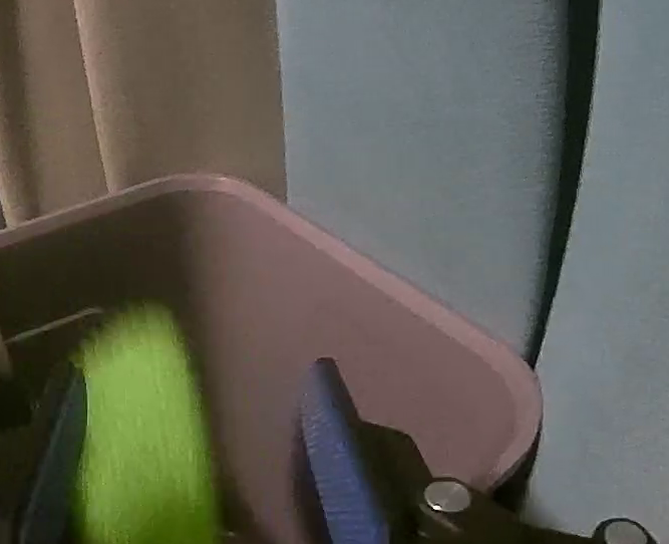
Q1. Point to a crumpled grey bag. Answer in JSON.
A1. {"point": null}

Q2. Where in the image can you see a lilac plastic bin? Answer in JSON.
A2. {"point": [395, 298]}

